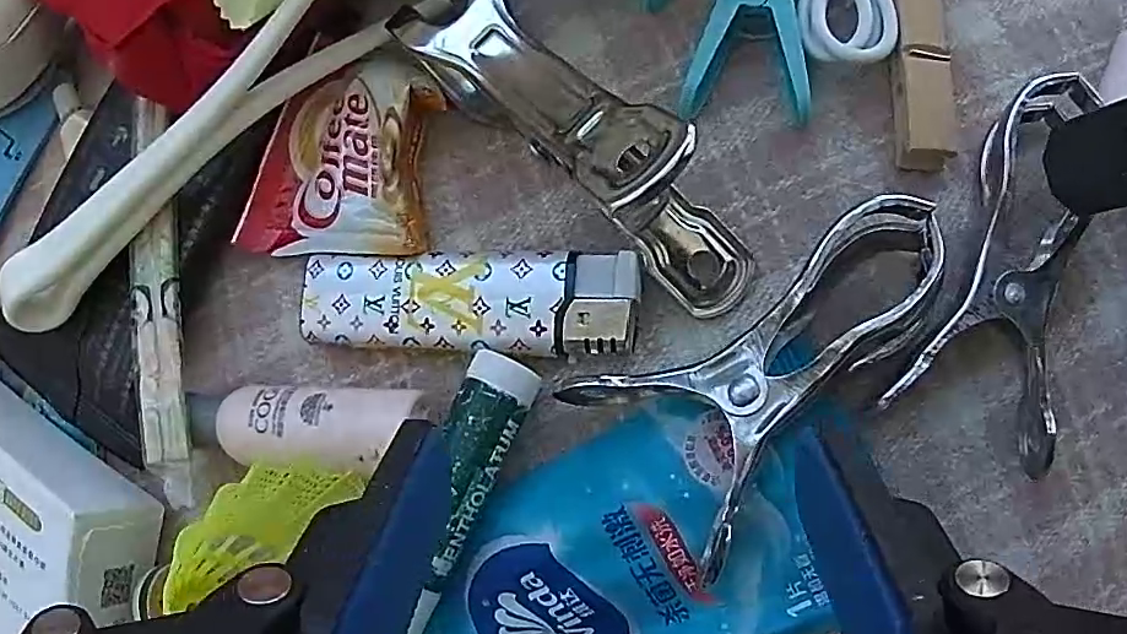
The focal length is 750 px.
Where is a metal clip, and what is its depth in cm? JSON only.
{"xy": [621, 148], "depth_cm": 12.0}
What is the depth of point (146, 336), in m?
0.162
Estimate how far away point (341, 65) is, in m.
0.180
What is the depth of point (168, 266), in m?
0.168
